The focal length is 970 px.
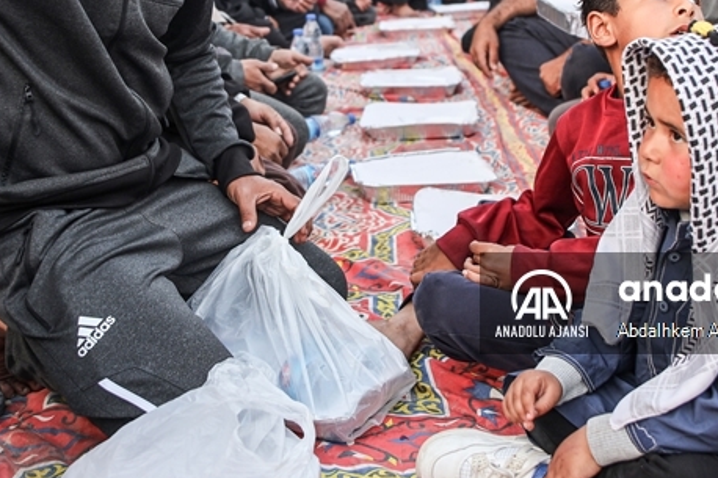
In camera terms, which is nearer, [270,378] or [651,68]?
[651,68]

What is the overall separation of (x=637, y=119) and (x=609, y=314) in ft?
1.27

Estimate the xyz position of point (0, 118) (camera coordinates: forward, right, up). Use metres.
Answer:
(2.09, -0.78, 0.26)

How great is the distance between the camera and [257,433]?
1805mm

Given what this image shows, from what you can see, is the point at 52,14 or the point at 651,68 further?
the point at 52,14

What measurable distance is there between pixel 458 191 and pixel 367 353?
141 cm

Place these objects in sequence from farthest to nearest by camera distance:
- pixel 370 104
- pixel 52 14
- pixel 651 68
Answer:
pixel 370 104 > pixel 52 14 > pixel 651 68

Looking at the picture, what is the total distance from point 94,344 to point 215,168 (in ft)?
2.29

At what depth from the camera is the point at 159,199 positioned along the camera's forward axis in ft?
7.77

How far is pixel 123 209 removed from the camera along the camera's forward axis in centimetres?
228

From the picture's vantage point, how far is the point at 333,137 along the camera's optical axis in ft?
14.5

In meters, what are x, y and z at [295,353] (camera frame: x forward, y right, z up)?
(2.21, -0.14, -0.25)

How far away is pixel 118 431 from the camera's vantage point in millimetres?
1857

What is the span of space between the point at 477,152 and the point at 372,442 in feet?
6.67

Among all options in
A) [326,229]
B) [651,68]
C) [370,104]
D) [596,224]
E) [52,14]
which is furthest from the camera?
[370,104]

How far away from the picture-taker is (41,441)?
217 cm

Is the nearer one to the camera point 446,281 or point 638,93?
point 638,93

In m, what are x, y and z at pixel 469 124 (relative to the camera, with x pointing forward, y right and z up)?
(4.21, 0.48, 0.50)

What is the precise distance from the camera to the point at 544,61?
4671 millimetres

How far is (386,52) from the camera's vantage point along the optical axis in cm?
560

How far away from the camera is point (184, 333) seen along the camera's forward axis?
2.00 metres

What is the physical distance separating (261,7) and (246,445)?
4512 millimetres

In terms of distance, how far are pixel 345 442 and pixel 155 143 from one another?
85 centimetres
